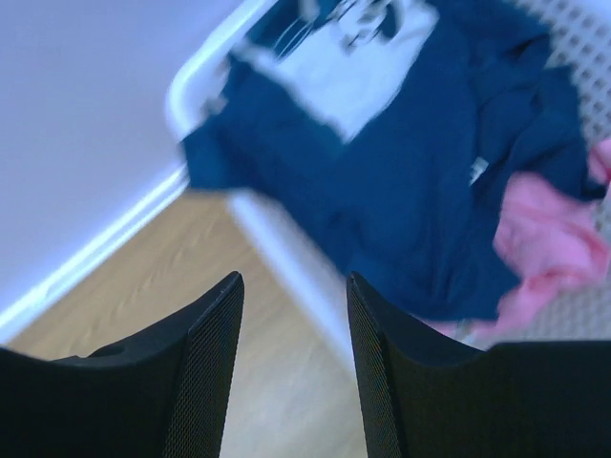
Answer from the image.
[request] What's the camera's distance to the spot at column 236, row 193 in centimeters? Just the number.
[reply] 26.7
[request] I want to know how far the spot at column 211, row 19 is from the camera. Report lengths in centimeters. Just the number.
[reply] 29.8
[request] Tell me which of the spot at column 68, row 319 and the spot at column 73, row 126 sits nearer to the lens.
[reply] spot at column 73, row 126
[request] dist the spot at column 73, row 126 to the spot at column 99, row 99 in centimeters? Just the number.
[reply] 3.2
[request] So how far away from us is the spot at column 262, row 54 in this picture in centimeters? Just the number.
[reply] 30.0
[request] depth from camera for the spot at column 99, row 99
Report lengths in centimeters. Just the number.
[reply] 29.6
